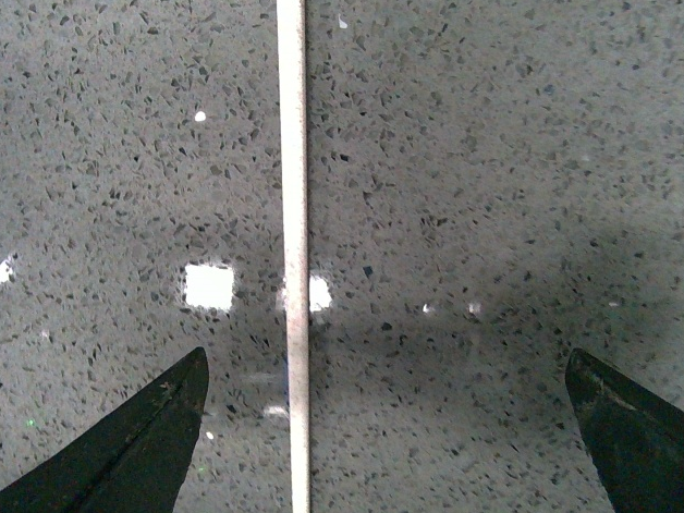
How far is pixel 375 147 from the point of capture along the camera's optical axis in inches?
4.80

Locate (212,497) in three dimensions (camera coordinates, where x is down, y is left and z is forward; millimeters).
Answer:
(78, 42, 139)

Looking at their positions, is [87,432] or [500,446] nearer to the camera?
[87,432]

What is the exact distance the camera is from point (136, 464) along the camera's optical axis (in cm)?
7.0

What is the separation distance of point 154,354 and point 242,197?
56mm

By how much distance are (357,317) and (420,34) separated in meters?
0.081

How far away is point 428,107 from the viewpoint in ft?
0.393

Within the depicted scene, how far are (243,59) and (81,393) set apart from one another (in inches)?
4.51

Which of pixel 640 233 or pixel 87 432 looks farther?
pixel 640 233

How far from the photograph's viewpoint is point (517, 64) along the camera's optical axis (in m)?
0.117

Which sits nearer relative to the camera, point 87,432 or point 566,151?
point 87,432

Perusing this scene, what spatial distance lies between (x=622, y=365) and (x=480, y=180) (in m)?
0.070

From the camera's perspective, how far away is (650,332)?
4.91 inches

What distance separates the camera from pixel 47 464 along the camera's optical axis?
6.3 cm

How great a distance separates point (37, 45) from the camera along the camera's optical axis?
0.123 metres

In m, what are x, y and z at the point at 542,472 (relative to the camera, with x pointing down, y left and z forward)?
(0.067, -0.063, 0.133)

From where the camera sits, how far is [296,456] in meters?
0.133

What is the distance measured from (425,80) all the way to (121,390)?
13.1 centimetres

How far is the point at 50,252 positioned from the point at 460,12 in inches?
5.40

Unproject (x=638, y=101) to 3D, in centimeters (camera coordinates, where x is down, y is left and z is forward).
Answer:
(-4.2, -8.1, 11.7)

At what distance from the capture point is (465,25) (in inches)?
4.59
